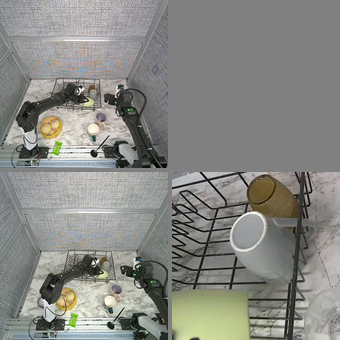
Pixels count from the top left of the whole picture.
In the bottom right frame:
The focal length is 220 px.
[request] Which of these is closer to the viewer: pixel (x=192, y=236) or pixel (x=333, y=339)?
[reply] In the depth comparison of pixel (x=192, y=236) and pixel (x=333, y=339), the closer one is pixel (x=333, y=339).
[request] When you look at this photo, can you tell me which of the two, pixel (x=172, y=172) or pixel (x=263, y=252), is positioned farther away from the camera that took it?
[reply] When pixel (x=172, y=172) and pixel (x=263, y=252) are compared by camera distance, the farther is pixel (x=172, y=172).
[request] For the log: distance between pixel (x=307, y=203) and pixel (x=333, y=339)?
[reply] As the crow flies, pixel (x=307, y=203) to pixel (x=333, y=339) is 22.6 cm.
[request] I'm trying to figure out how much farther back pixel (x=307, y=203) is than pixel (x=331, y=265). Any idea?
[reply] The distance from the camera to pixel (x=307, y=203) exceeds that to pixel (x=331, y=265) by 6.6 cm.
